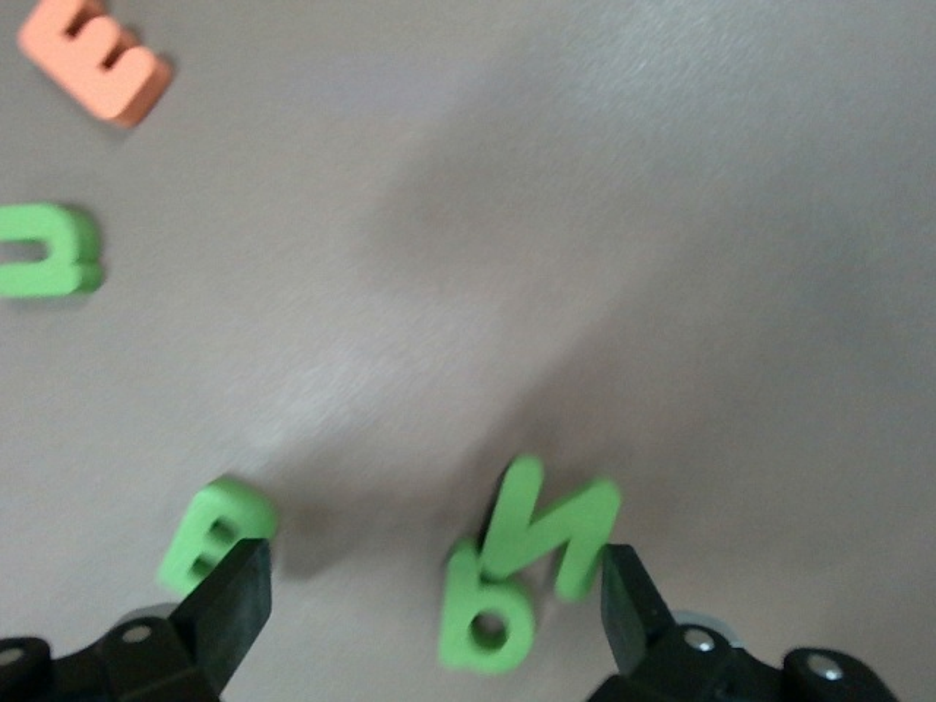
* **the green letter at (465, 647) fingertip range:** 1 inch.
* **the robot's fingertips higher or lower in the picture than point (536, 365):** Lower.
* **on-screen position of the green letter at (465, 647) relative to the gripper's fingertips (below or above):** Below.
